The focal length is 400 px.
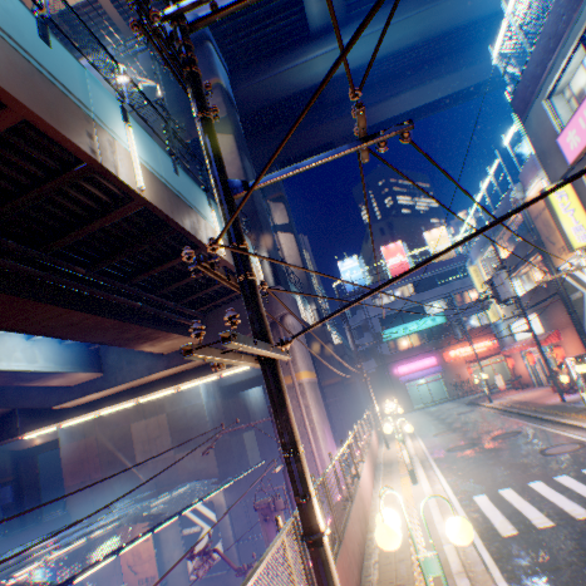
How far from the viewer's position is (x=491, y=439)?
18.3 metres

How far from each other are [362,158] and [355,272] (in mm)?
47399

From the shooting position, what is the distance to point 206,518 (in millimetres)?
26332

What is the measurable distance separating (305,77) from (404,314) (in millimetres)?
31055

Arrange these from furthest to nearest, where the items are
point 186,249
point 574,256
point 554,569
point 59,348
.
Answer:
point 574,256
point 59,348
point 554,569
point 186,249

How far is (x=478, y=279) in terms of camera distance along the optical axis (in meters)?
36.0

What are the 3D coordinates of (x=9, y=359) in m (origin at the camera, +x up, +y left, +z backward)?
(-2.51, 10.61, -15.03)

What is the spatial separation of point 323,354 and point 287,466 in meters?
28.4

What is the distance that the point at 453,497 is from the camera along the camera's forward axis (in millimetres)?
11911

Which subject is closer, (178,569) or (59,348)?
(59,348)

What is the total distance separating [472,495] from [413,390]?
132 ft

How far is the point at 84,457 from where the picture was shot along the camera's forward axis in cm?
3018

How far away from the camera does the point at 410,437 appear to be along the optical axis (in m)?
26.1

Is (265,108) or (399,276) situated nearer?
(399,276)

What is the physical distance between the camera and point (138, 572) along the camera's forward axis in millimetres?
26558

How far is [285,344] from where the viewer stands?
3697 millimetres

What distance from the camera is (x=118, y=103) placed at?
10.1 m

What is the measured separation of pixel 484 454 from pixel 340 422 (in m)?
14.4

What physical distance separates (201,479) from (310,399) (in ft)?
43.6

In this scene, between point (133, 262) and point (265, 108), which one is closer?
point (133, 262)

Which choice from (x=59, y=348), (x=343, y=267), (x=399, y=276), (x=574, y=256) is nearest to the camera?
(x=399, y=276)

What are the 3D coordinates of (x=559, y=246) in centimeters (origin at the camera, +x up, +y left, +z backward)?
(242, -1410, -2126)

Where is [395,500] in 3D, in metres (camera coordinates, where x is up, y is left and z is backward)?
(-6.61, -3.28, -12.61)
